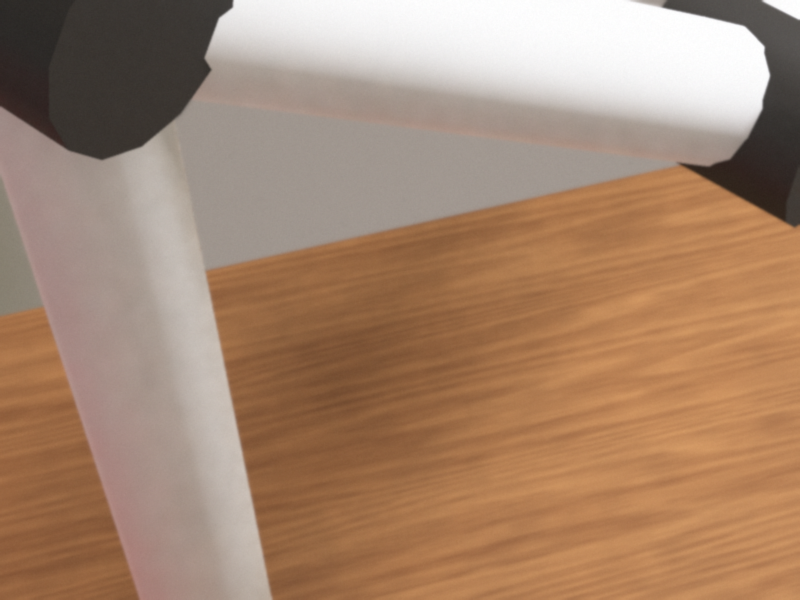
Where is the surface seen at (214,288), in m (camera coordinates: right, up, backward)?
(-0.101, 0.006, -1.006)

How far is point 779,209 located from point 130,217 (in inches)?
9.10

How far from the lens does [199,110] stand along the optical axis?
2.083 meters

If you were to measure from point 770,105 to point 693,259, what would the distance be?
425mm

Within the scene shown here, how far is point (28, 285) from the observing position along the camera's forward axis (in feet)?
6.334

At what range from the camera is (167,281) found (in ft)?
1.691

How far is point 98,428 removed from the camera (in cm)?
57.2

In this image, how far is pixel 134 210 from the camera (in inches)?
19.07

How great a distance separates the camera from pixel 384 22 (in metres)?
0.486

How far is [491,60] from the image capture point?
51.3 centimetres

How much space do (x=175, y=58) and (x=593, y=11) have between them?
0.503 feet

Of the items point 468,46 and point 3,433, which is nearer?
point 468,46

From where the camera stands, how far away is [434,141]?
6.724 feet

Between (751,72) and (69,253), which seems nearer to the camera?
(69,253)

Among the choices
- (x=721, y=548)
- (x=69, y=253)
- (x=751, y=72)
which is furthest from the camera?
(x=721, y=548)

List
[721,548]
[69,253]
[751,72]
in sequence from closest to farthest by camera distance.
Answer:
[69,253], [751,72], [721,548]

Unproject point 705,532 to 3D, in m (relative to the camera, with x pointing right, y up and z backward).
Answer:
(0.150, -0.114, -0.907)

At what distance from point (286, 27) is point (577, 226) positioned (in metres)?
0.580

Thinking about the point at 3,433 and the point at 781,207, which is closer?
the point at 781,207

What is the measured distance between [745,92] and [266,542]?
0.408 metres

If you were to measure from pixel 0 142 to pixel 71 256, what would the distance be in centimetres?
4.2

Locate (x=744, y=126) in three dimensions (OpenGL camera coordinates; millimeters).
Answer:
(111, 56, -595)

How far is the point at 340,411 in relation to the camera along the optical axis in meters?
0.955
